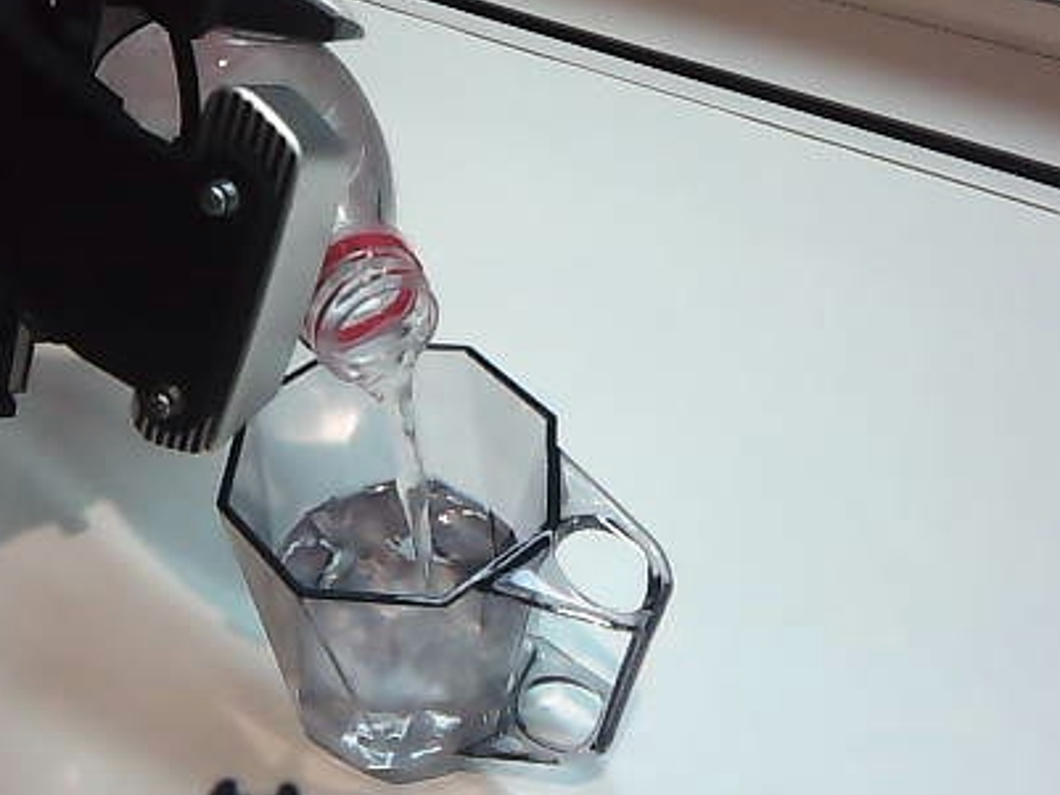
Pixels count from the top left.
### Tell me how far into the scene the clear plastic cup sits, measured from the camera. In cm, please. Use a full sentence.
The camera sees the clear plastic cup at a depth of 30.0 cm.

